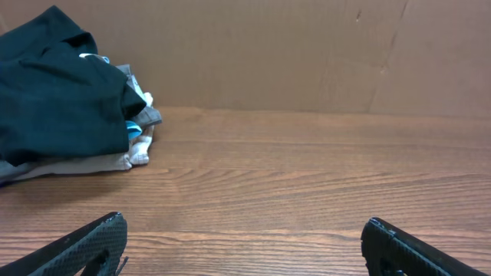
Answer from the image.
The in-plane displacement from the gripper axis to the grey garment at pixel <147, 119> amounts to 6.3 inches to the left and 3.0 inches down.
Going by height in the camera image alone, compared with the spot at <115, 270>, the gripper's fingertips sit higher.
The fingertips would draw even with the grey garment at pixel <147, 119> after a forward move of 11.9 inches.
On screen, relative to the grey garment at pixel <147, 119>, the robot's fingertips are lower.
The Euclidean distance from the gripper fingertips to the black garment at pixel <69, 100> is 12.3 inches.
